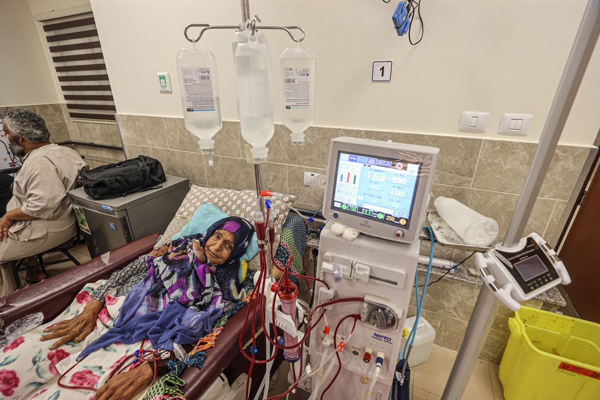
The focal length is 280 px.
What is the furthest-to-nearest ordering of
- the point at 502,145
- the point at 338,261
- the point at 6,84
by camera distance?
the point at 6,84 → the point at 502,145 → the point at 338,261

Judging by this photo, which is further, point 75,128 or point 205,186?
point 75,128

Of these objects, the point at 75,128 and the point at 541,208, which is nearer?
the point at 541,208

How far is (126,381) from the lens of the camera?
101cm

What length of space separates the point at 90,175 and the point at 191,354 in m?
1.48

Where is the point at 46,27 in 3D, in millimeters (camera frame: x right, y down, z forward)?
(-2462, -1679, 2754)

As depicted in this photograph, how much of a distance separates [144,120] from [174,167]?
43 cm

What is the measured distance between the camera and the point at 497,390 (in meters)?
1.50

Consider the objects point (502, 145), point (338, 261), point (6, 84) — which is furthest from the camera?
point (6, 84)

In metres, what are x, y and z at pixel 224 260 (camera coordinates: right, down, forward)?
(-0.38, 0.30, 1.41)

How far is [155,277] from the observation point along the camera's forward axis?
145cm

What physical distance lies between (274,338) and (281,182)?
1.03 m

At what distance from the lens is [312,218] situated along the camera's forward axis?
112 cm

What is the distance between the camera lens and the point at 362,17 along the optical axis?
136cm

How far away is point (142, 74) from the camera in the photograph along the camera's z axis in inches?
82.8

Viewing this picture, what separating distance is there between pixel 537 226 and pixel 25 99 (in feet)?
14.3

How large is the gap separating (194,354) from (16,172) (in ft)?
9.26

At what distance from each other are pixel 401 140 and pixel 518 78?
0.52m

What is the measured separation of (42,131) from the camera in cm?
212

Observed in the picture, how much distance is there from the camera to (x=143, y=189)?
1.99m

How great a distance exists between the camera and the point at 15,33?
108 inches

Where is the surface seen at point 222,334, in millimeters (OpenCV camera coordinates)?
(-306, 537, 1127)
